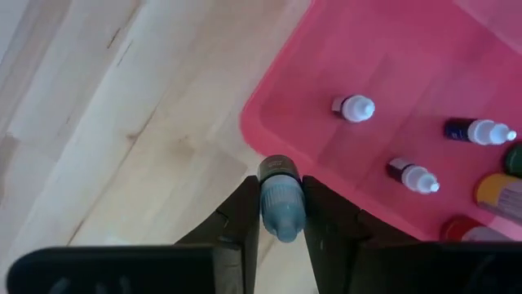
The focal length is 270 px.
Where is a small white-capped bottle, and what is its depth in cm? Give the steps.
Position in the image: (354, 106)
Edges: (353, 95), (353, 122)
Size in pixels = 122 - 95 = 27 px
Actual size: about 1.8 cm
Distance = focal length * actual size / size in pixels = 270 * 1.8 / 27 = 18.0 cm
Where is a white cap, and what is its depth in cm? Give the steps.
Position in the image: (419, 180)
Edges: (416, 191), (426, 170)
Size in pixels = sqrt((426 - 416)^2 + (191 - 170)^2) = 23 px
Actual size: about 1.7 cm
Distance = focal length * actual size / size in pixels = 270 * 1.7 / 23 = 20.0 cm
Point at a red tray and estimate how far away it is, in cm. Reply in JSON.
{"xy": [422, 54], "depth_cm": 21.2}
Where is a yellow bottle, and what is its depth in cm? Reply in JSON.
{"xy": [499, 190], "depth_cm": 21.2}
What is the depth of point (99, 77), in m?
0.20
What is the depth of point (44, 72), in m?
0.20
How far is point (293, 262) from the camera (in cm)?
23.6
